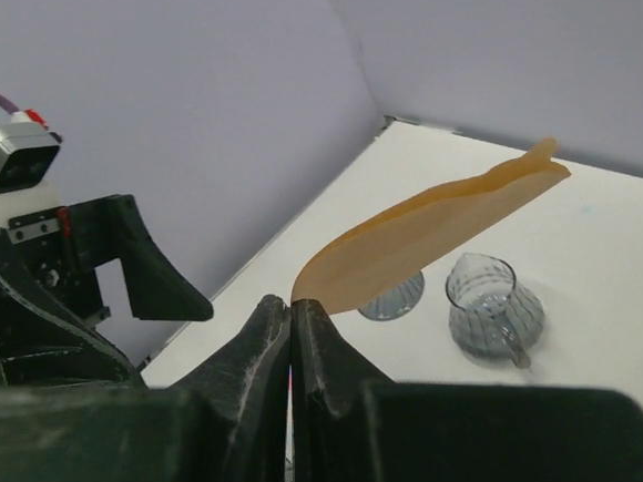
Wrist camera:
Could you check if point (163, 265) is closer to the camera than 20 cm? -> No.
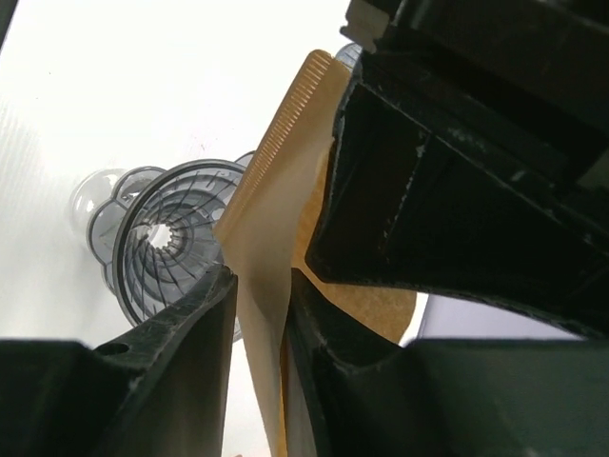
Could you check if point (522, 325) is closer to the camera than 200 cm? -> Yes.
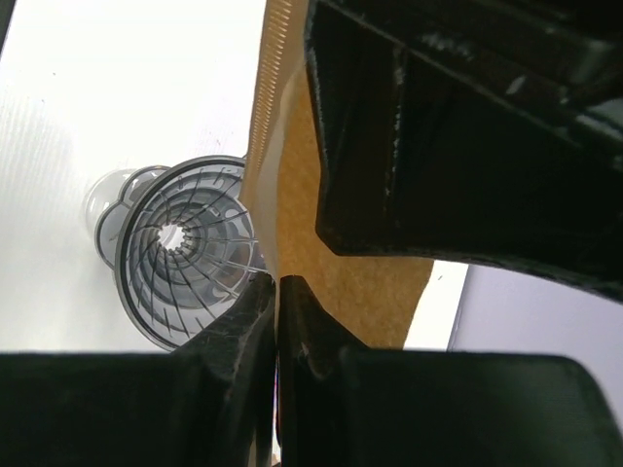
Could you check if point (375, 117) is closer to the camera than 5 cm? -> No.
